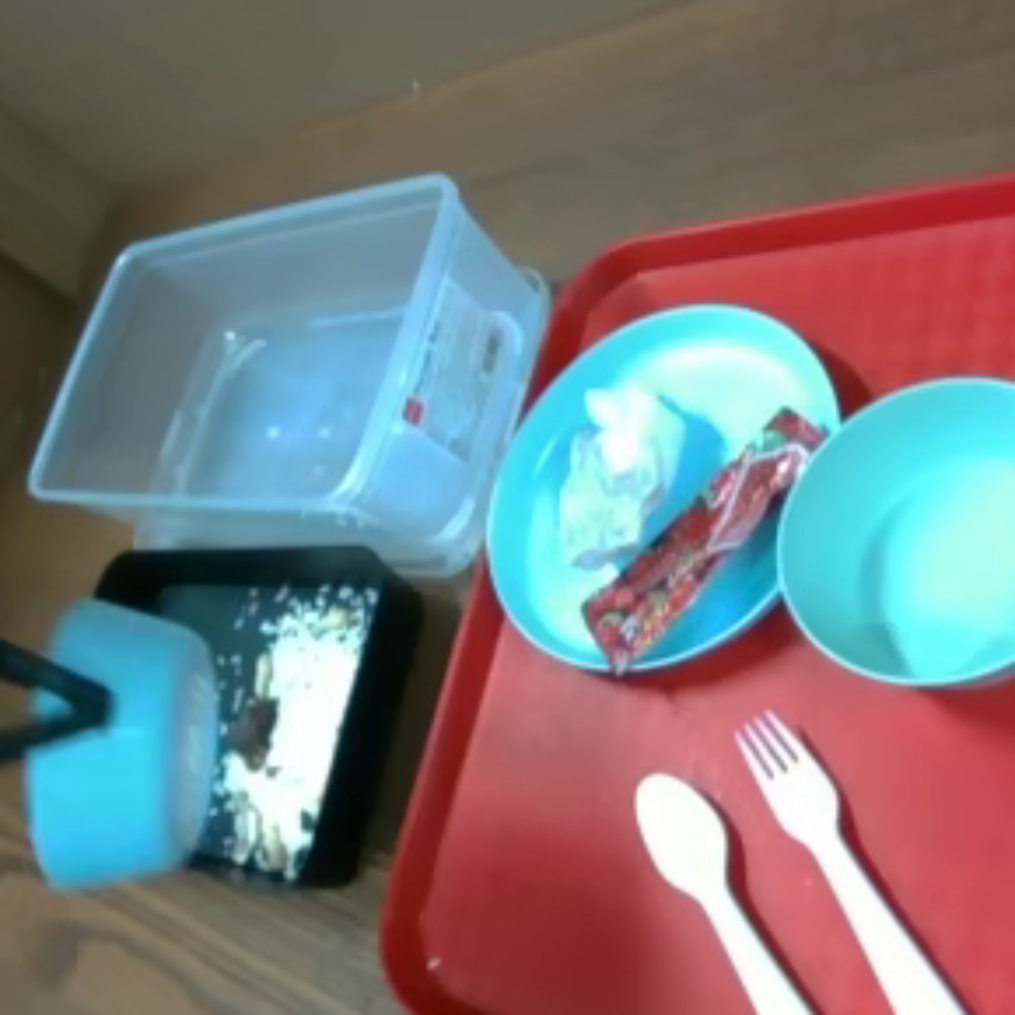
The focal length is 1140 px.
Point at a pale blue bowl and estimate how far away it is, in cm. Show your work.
Pixel: (950, 516)
Edges: (946, 379), (946, 684)
Size in the image = 684 - 379 = 305 px
Physical size ≈ 11.5 cm
Depth = focal length * physical size / size in the image = 1140 * 11.5 / 305 = 43.0 cm
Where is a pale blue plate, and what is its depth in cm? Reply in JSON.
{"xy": [729, 365], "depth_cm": 54.2}
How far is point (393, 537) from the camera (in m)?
0.582
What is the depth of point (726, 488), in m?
0.505
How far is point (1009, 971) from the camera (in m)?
0.388
